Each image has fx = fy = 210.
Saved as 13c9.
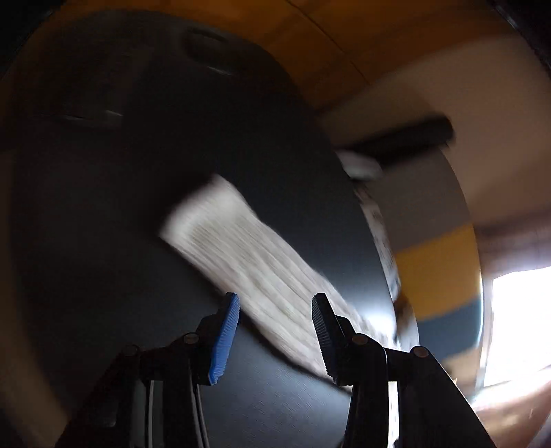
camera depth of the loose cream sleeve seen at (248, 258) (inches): 7.3
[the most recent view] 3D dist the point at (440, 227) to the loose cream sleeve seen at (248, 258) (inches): 37.4
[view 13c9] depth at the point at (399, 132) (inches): 31.0
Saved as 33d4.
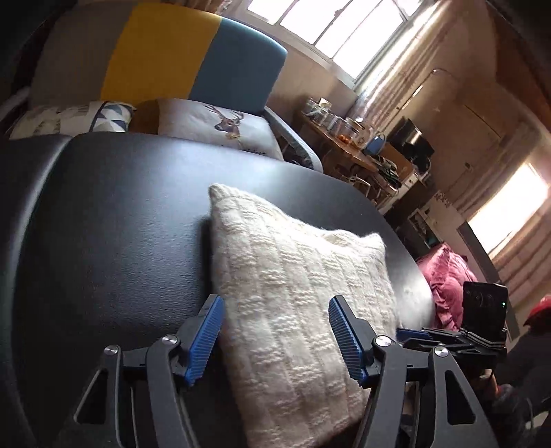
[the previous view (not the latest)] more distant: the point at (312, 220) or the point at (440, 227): point at (440, 227)
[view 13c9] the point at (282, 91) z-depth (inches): 14.7
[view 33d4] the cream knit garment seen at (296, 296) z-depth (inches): 6.0
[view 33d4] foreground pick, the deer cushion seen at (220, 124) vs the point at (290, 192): point at (290, 192)
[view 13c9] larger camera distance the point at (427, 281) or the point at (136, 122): point at (427, 281)
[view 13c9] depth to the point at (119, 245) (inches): 4.6
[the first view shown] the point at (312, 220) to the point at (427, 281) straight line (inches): 34.2
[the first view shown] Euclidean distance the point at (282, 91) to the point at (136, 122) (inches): 13.6
